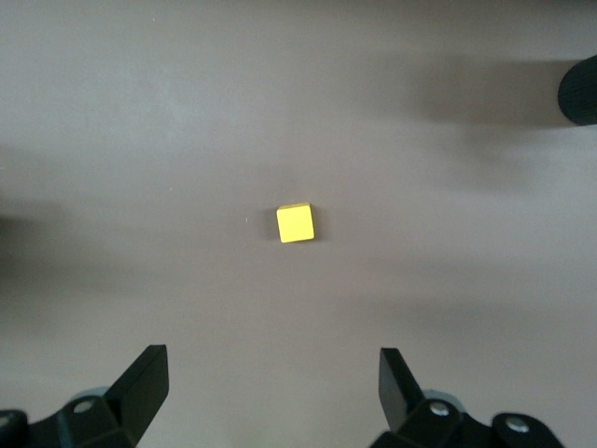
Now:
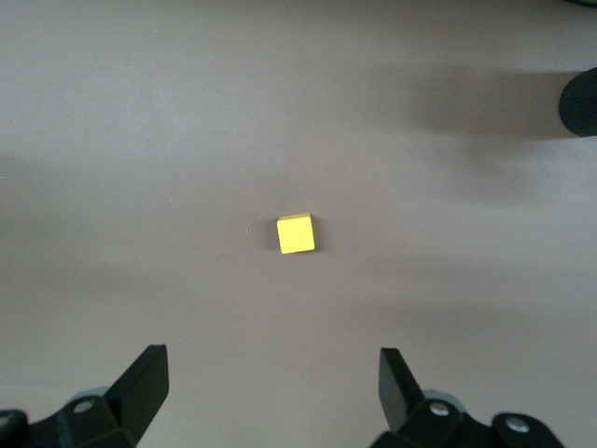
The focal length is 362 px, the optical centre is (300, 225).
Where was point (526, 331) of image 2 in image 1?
[525, 320]
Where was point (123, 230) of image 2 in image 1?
[123, 220]
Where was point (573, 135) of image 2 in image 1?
[572, 124]
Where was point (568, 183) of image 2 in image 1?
[567, 172]
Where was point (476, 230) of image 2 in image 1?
[475, 219]
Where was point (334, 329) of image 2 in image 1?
[334, 318]
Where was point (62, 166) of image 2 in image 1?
[62, 156]
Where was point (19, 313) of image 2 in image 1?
[20, 303]
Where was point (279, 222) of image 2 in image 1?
[279, 211]
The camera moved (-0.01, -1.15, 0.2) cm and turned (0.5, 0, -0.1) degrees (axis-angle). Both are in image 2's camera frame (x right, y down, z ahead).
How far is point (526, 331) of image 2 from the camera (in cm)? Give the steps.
In image 1: (525, 320)
Lens distortion: small
With the camera's turn undone = (525, 320) rotated by (-0.5, 0, 0.1) degrees = (525, 324)
Disparity in y = 324 - 331 = -7 px, too small to triangulate
Estimated depth ≈ 58.7 cm
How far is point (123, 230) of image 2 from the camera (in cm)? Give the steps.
In image 1: (123, 220)
Lens distortion: small
With the camera's turn undone = (123, 220) rotated by (-0.5, 0, 0.1) degrees = (123, 223)
Disparity in y = 223 - 230 = -7 px, too small to triangulate
Estimated depth ≈ 57.9 cm
